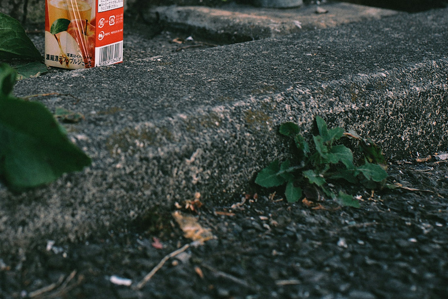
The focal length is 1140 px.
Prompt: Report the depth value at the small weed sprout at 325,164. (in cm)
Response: 77.7 cm.

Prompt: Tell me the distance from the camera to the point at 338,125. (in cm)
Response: 80.1 cm.

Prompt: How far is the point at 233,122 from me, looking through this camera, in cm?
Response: 75.7 cm.

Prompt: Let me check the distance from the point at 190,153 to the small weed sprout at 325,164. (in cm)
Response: 10.6 cm.

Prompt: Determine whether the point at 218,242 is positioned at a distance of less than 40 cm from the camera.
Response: No.

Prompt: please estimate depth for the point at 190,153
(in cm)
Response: 73.5 cm.

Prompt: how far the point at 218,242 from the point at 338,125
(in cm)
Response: 14.5 cm.

